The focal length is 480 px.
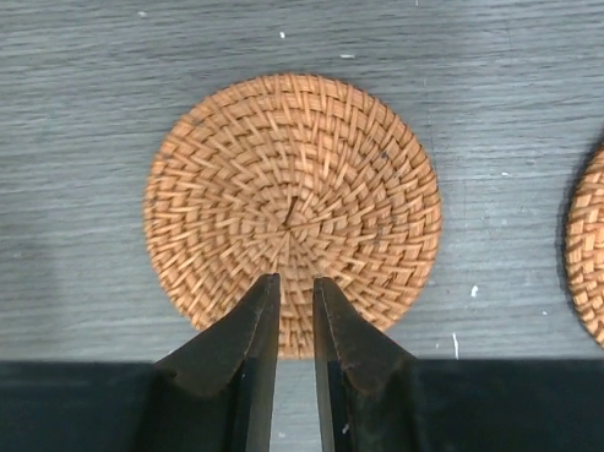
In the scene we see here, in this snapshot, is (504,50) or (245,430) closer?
(245,430)

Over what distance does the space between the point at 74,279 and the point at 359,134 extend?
0.114m

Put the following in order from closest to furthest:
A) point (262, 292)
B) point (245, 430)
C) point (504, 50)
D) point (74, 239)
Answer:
point (245, 430)
point (262, 292)
point (504, 50)
point (74, 239)

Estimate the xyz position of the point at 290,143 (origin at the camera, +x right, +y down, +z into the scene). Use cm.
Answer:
(-0.3, -2.6, 15.4)

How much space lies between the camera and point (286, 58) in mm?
154

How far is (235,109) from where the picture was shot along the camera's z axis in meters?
0.153

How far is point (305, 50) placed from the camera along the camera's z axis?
15.3 centimetres

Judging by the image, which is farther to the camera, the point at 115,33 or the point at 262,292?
the point at 115,33

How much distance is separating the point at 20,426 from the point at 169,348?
0.155 meters

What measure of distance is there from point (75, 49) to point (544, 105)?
0.502 feet

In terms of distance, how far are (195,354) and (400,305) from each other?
3.71 inches

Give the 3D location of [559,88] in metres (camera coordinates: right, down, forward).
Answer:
(0.082, -0.044, 0.152)

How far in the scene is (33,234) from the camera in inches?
6.74

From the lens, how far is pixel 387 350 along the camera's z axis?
0.282 ft

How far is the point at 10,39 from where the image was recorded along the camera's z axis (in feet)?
0.513

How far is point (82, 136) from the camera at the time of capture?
16.3 cm

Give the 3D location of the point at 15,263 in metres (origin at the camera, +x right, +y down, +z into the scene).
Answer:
(-0.105, 0.014, 0.174)

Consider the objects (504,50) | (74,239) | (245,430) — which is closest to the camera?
(245,430)

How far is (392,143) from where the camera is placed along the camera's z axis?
152mm

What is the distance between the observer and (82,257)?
17.2cm

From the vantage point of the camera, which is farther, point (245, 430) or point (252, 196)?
point (252, 196)

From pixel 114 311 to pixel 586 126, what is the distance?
17.4cm

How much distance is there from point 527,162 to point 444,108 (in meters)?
0.033
